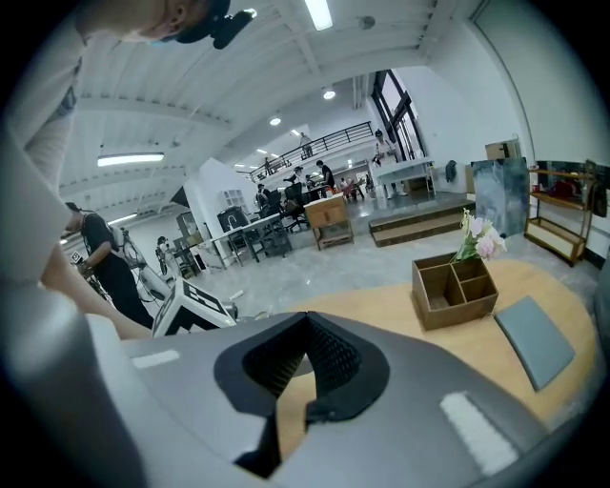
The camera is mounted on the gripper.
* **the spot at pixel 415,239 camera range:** 147.9 cm
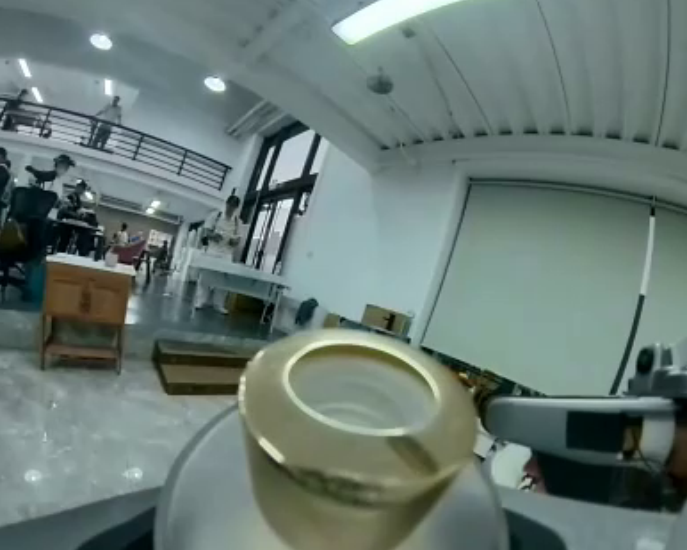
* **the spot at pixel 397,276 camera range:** 266.5 cm
